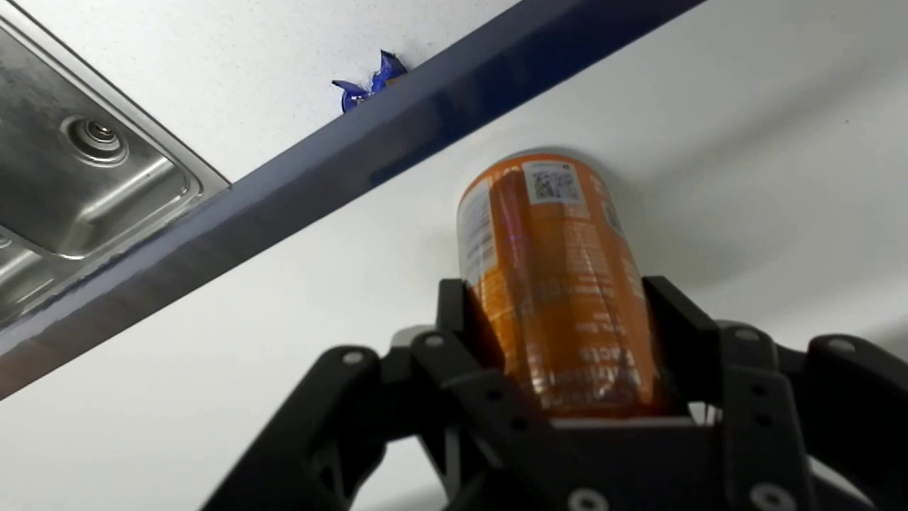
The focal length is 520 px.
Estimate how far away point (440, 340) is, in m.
0.124
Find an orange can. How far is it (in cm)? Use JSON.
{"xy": [549, 234], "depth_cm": 14.7}
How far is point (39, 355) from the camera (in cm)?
22.8
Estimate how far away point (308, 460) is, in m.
0.087
